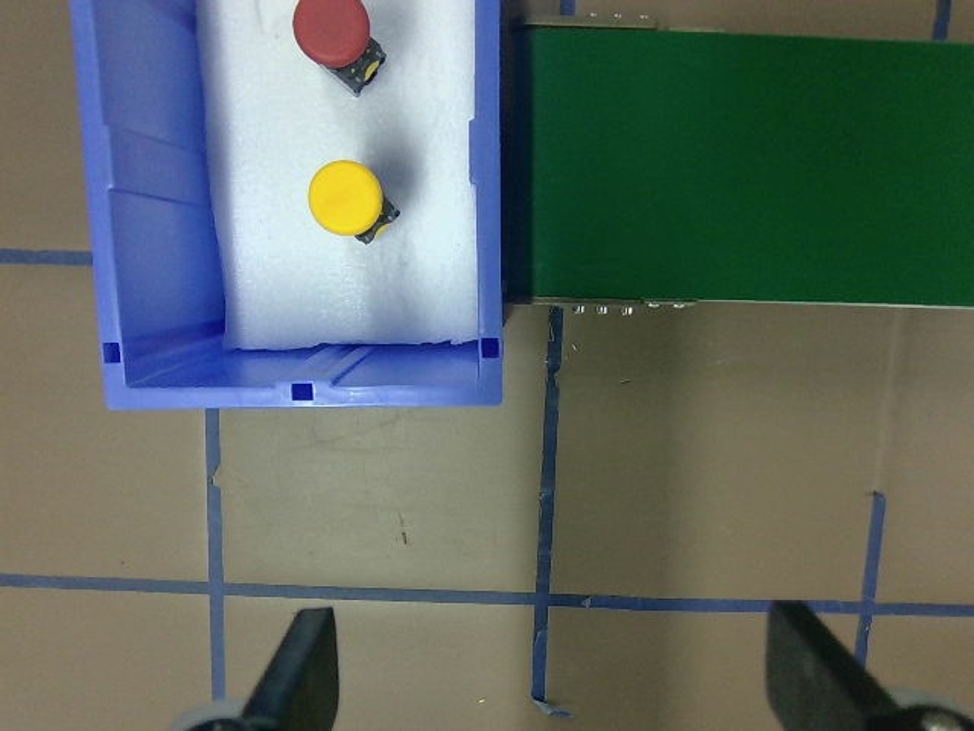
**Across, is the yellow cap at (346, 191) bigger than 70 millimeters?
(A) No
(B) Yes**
A

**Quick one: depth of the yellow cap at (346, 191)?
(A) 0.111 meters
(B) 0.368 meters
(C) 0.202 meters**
B

